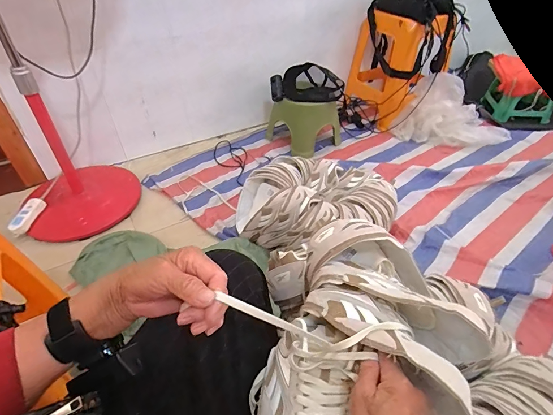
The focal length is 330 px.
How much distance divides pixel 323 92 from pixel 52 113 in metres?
1.110

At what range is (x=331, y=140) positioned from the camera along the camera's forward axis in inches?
63.35

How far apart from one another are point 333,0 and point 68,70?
1243mm

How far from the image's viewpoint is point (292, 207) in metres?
0.936

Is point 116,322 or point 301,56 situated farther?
point 301,56

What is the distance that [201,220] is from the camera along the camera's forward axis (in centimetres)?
118.4

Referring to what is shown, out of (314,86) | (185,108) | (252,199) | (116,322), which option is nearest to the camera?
(116,322)

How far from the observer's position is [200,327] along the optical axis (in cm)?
30.8

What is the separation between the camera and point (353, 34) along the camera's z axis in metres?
1.600

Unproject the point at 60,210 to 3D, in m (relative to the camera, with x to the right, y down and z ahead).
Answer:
(-0.809, 0.012, 1.234)

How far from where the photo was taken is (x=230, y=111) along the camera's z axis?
1.647m

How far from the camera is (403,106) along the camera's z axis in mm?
1537

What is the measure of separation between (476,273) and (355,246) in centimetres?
59.0

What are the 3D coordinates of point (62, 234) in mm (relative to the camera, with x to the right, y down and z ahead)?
(-760, 97, 1168)

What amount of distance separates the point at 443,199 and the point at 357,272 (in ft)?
3.136

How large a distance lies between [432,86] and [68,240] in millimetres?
1581

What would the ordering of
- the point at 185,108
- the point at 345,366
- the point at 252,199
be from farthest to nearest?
the point at 185,108
the point at 252,199
the point at 345,366

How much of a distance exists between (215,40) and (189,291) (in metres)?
1.463

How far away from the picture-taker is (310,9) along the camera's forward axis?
60.86 inches

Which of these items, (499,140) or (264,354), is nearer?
(264,354)

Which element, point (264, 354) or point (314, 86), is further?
point (314, 86)

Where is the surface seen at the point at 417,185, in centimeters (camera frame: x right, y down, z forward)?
(56.0, -8.6, 130.7)

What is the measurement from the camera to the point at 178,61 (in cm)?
144.9
